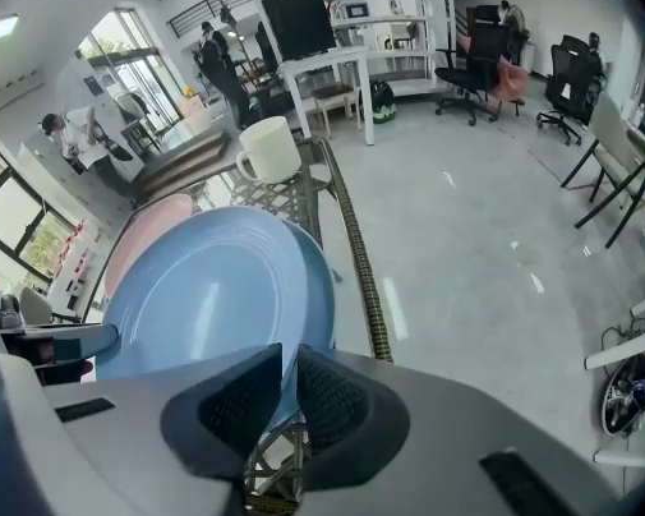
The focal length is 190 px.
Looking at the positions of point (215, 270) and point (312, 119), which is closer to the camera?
point (215, 270)

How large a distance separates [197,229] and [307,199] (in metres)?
0.17

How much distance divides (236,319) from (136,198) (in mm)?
2826

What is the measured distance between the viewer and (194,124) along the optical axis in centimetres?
274.5

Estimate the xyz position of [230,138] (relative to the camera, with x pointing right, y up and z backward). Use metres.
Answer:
(-1.268, 1.720, -2.278)

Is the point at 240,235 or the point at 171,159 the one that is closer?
the point at 240,235

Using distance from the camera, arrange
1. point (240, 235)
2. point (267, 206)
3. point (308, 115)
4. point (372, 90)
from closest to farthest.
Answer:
1. point (240, 235)
2. point (267, 206)
3. point (372, 90)
4. point (308, 115)

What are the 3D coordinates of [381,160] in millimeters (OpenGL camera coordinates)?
(449, 715, -1331)

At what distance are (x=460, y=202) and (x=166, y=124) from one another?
6206 mm

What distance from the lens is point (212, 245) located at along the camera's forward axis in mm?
175

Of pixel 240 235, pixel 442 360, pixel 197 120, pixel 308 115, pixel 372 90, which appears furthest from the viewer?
pixel 197 120

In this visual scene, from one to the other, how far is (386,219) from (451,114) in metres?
1.72

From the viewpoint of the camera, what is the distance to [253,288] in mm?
152

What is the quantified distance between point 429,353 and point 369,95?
5.166ft

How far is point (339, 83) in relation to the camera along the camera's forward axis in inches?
57.22

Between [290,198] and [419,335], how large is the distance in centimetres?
75.3

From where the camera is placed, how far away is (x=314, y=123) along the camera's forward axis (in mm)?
1860

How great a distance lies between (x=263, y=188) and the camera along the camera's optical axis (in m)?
0.34

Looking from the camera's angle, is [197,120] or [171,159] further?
[197,120]

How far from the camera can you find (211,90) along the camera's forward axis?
14.785 ft

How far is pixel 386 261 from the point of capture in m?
0.93

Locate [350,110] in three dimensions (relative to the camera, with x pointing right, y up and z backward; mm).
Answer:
(341, 1549, -1753)

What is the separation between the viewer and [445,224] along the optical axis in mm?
974
